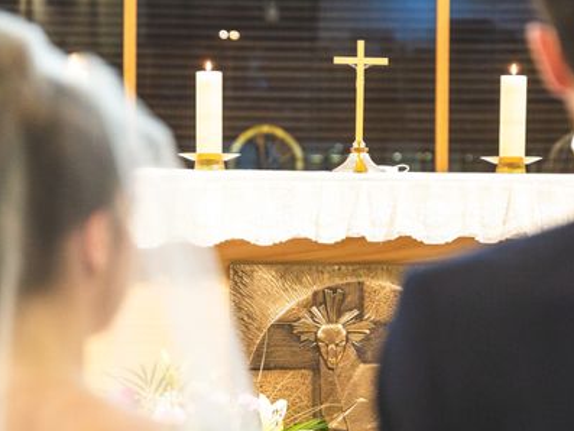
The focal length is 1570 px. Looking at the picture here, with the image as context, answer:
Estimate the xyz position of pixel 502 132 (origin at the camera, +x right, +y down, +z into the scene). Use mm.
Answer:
(764, -295, 5559)

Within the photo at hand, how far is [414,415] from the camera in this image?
1459 millimetres

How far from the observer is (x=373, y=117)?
824 centimetres

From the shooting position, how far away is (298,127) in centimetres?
820

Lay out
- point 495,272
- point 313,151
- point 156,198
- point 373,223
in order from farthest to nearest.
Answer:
point 313,151 → point 373,223 → point 156,198 → point 495,272

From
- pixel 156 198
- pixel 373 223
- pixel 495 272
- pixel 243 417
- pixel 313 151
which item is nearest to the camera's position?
pixel 495 272

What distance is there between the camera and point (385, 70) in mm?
8231

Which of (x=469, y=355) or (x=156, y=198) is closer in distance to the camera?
(x=469, y=355)

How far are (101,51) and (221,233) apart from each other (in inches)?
129

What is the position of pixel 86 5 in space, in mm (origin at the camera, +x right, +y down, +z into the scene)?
(-1043, -1093, 8208)

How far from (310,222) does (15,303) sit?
12.0ft

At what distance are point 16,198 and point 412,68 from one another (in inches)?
265

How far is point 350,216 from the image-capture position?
5203 mm

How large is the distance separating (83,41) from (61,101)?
22.0 ft

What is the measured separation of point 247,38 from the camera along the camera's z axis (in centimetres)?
825

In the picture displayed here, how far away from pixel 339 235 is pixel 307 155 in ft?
9.91

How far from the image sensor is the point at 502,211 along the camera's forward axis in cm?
522

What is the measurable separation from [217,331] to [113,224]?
0.93ft

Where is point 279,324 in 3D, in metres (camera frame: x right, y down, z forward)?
(-0.03, 0.38, 5.54)

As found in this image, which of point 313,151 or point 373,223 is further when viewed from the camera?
point 313,151

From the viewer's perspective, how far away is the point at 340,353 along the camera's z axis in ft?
18.2

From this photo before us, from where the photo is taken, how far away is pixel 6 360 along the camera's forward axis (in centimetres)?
154

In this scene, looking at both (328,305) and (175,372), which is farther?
(328,305)
